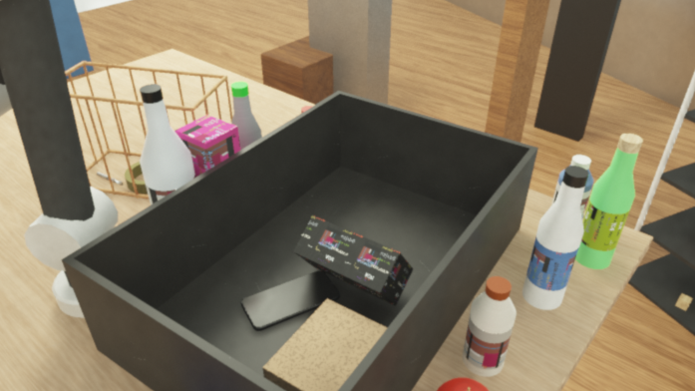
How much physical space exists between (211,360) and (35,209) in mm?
679

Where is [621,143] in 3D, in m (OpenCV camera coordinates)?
(0.401, -0.077, 0.802)

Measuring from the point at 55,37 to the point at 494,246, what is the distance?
26.21 inches

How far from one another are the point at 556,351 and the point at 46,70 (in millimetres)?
750

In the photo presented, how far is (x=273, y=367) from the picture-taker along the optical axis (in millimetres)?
701

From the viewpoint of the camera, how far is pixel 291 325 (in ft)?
2.65

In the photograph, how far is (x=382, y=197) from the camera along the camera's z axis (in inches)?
42.25

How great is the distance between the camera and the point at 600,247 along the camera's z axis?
2.902 feet

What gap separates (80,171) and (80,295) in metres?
0.16

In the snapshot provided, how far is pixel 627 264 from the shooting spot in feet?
3.02

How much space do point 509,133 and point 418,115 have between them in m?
1.13

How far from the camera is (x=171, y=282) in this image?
844 mm

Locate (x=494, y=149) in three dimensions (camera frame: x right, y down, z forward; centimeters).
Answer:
(25.1, -7.9, 93.8)

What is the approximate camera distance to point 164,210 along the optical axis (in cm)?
78.3

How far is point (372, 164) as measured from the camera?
111.5 centimetres

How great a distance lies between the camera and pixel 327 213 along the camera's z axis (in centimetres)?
103.1

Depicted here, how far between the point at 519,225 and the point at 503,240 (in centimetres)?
9.4

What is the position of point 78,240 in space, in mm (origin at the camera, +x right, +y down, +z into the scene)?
(-364, 61, 743)
